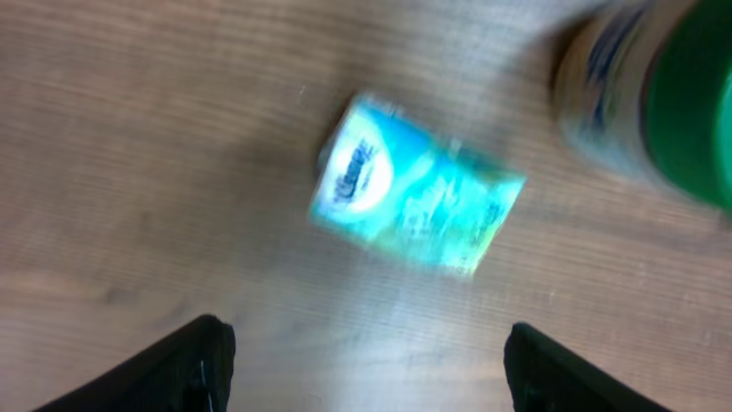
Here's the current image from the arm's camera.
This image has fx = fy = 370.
If this photo were printed on thin paper and viewed from the back against a light, which side would the green round lid be on, left or right?
left
If this image is rotated 90 degrees counterclockwise, would the green round lid end up below or above the gripper?
above
